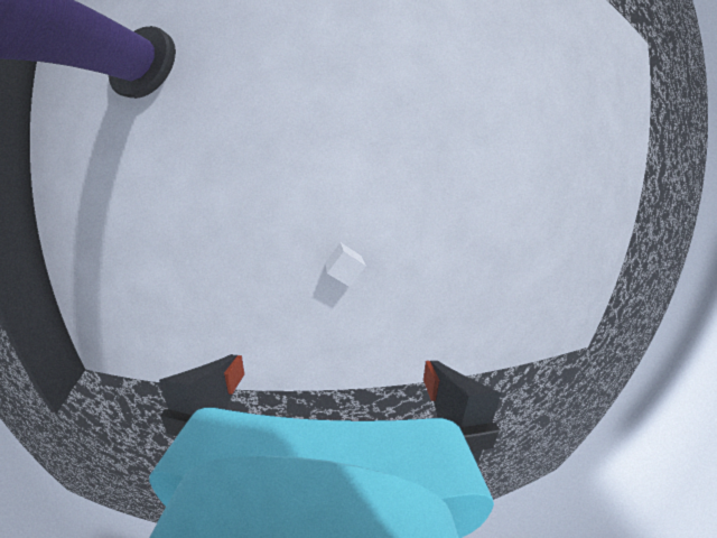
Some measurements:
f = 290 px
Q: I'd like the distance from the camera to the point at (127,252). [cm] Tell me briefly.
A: The point at (127,252) sits 29.3 cm from the camera.
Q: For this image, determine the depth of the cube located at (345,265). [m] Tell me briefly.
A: The depth of the cube located at (345,265) is 0.322 m.
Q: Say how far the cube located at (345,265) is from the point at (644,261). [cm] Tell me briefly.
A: distance from the cube located at (345,265) to the point at (644,261) is roughly 285.1 cm
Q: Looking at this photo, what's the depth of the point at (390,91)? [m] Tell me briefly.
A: From the lens, the point at (390,91) is about 0.280 m away.
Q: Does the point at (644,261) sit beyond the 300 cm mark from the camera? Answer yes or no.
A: no
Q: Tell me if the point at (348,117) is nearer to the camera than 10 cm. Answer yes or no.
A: no
